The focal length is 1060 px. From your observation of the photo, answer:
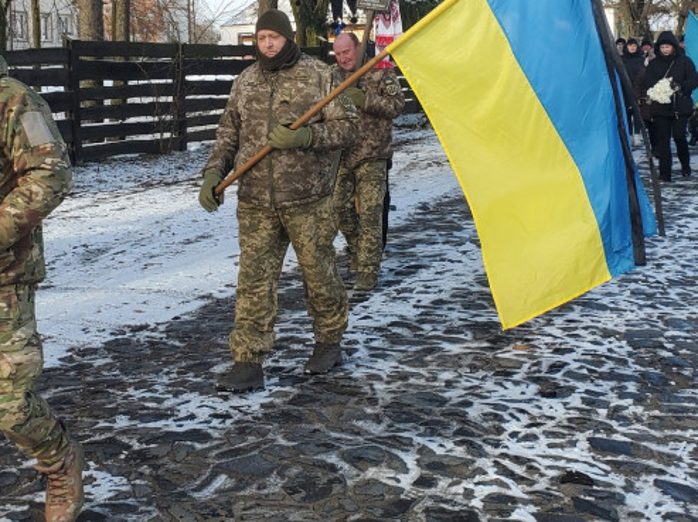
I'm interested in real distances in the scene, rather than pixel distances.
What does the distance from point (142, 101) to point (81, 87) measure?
189 cm

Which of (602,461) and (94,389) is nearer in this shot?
(602,461)

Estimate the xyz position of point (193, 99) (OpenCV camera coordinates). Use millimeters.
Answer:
(-2893, -2998, 19308)

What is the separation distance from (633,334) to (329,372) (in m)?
2.07

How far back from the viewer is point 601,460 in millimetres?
4754

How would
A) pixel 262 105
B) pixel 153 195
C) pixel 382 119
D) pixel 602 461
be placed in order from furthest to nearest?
pixel 153 195
pixel 382 119
pixel 262 105
pixel 602 461

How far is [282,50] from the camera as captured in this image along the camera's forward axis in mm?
5645

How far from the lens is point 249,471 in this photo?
460cm

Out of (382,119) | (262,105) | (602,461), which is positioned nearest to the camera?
(602,461)

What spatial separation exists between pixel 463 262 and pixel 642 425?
407 centimetres

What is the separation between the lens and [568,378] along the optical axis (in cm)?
592

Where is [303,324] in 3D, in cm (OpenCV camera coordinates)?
(-31, 42, 717)

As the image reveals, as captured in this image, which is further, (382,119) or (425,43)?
(382,119)

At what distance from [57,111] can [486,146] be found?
12.0 meters

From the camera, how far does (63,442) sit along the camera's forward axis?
4.00 meters

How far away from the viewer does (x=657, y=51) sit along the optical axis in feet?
46.8

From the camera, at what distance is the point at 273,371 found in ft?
19.9

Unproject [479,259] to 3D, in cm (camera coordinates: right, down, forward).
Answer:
(113, -2, 927)

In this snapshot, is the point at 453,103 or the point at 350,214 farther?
the point at 350,214

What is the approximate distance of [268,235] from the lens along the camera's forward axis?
5.69 metres

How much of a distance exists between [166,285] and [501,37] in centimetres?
397

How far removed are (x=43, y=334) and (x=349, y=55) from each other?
3.25m

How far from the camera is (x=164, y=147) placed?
1826 centimetres
